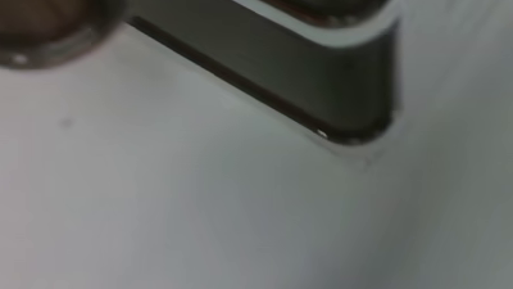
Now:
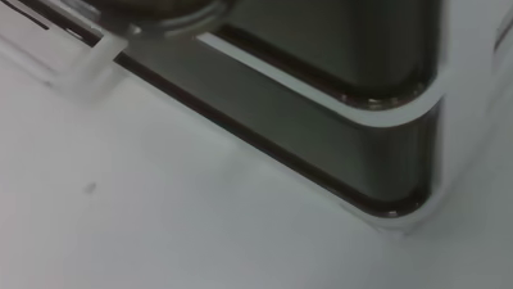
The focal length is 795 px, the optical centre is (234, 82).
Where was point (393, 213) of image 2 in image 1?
[355, 141]
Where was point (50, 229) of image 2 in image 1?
[21, 159]
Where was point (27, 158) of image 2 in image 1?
out of view
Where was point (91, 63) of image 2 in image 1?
out of view
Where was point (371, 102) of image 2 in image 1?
[327, 20]
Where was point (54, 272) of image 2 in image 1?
[25, 201]
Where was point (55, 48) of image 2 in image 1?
out of view
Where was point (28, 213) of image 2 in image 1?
[0, 145]
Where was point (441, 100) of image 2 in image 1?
[398, 20]
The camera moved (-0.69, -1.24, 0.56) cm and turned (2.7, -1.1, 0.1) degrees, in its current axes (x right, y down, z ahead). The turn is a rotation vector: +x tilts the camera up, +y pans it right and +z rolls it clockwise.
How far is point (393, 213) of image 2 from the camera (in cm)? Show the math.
In image 1: (355, 141)
Lens distortion: small
Corrected for the turn = (355, 141) rotated by (-2.7, 1.1, -0.1) degrees = (371, 179)
Disparity in y = 179 - 213 = -34 px
Pixels from centre = 179 - 82 = 97 px
Depth = (focal length * move down - pixels from centre * move ahead) / disparity = (795 * (-1.24) - 97 * 0.56) / (-34) = (-985.8 - 54.32) / (-34) = -1040.12 / (-34) = 30.6 cm
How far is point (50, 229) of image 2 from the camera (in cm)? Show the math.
In image 1: (21, 159)
Lens distortion: small
Corrected for the turn = (21, 159) rotated by (-2.7, 1.1, -0.1) degrees = (36, 197)
Disparity in y = 197 - 229 = -32 px
Pixels from centre = 197 - 82 = 115 px
Depth = (focal length * move down - pixels from centre * move ahead) / disparity = (795 * (-1.24) - 115 * 0.56) / (-32) = (-985.8 - 64.4) / (-32) = -1050.2 / (-32) = 32.8 cm
